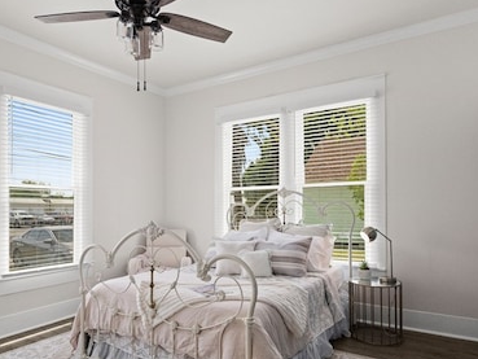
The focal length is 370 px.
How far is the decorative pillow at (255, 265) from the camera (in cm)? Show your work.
Edge pixels: (237, 255), (269, 255)
Physical size ~ 29.1 cm
Size in pixels = 269 - 237 = 32 px
Distance = focal length * physical size / size in pixels = 370 * 29.1 / 32 = 336.5 cm
